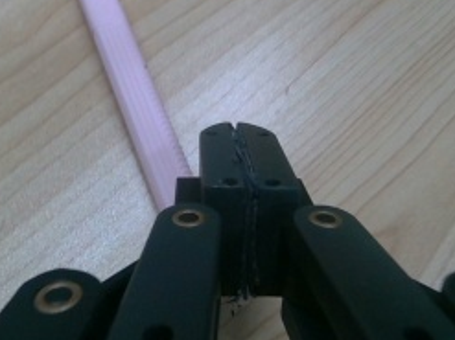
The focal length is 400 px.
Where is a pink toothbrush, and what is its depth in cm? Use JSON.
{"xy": [161, 155], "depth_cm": 11.7}
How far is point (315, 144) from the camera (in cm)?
12.8
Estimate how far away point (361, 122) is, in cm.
13.3
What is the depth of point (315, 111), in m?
0.133
